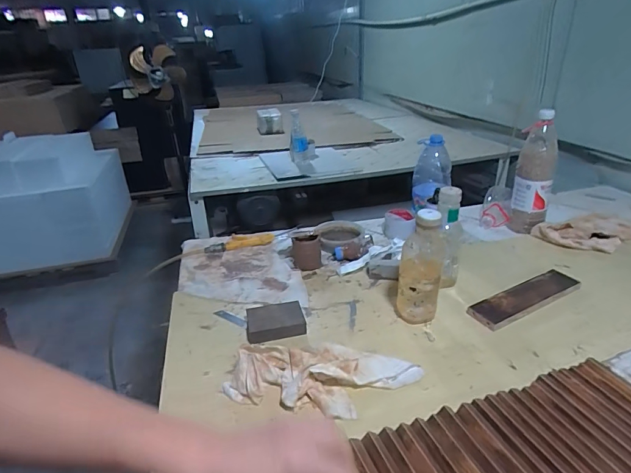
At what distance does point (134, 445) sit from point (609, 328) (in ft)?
2.43

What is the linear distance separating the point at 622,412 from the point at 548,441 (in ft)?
0.35

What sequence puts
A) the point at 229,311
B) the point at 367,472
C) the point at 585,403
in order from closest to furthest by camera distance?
the point at 367,472 → the point at 585,403 → the point at 229,311

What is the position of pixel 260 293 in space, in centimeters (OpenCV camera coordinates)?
(-11.3, 11.6, 80.5)

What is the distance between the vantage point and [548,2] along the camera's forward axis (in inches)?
54.59

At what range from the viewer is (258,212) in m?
1.55

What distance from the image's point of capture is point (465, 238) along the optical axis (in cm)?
102.3

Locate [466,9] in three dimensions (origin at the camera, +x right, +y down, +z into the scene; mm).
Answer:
(635, -954, 1663)

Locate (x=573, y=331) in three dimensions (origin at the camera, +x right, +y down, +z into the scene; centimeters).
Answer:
(44.1, 16.3, 67.5)

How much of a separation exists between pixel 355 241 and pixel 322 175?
603mm

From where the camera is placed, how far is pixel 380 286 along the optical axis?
0.81 m

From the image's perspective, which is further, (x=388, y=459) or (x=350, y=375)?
(x=350, y=375)

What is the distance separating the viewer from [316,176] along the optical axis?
59.02 inches

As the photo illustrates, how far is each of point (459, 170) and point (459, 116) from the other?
0.38m

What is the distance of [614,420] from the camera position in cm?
46.3

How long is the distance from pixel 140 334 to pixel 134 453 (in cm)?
214.0

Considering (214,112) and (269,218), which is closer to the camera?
(269,218)

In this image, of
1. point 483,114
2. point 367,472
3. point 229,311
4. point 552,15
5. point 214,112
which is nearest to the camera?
point 367,472

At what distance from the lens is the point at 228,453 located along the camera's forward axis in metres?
0.31

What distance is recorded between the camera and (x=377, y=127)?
7.346 feet

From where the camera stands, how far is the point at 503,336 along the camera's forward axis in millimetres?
676

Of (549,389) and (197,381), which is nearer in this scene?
(549,389)

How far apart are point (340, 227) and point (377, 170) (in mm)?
587
